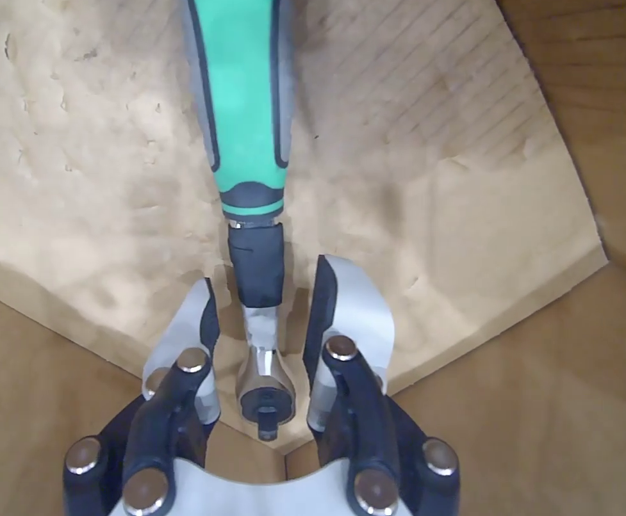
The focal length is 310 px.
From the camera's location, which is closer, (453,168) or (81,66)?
(81,66)

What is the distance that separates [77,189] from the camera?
0.129 m

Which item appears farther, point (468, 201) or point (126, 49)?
point (468, 201)

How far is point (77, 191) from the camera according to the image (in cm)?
12.9

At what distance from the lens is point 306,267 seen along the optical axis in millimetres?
171

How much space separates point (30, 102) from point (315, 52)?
11.6 cm

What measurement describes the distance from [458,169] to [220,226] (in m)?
0.117

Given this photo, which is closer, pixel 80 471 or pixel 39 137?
pixel 80 471

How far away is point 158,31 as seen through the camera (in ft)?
0.349

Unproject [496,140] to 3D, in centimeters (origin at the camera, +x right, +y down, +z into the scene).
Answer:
(8.2, -5.2, 14.7)

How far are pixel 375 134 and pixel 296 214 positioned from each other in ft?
0.166

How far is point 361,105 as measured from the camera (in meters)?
0.132

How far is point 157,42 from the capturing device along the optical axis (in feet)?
0.354

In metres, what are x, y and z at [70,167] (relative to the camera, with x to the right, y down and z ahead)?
(-0.107, -0.040, 0.124)

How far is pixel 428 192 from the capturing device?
0.157 metres

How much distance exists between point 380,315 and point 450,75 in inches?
4.02

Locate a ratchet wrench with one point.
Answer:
(243, 76)

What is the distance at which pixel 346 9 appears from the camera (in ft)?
0.369
